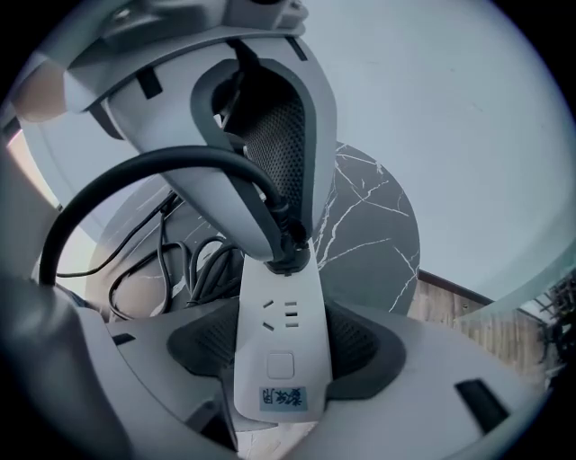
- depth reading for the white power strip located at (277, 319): 6.0 cm
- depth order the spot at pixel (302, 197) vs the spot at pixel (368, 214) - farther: The spot at pixel (368, 214)
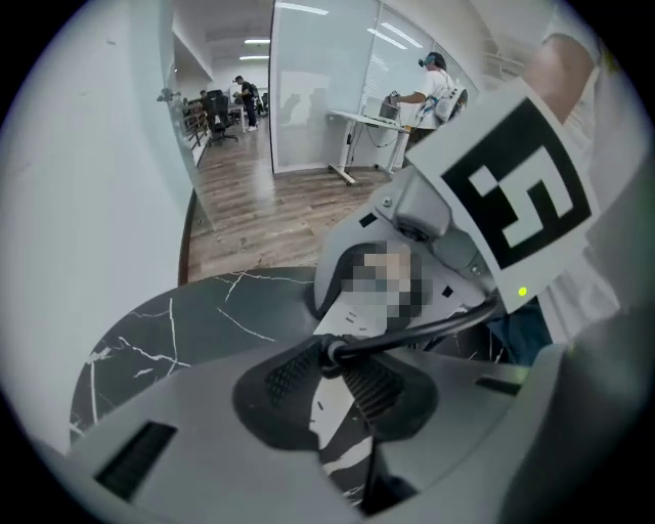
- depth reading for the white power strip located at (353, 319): 12.7 cm
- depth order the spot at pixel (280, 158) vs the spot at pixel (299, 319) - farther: The spot at pixel (280, 158)
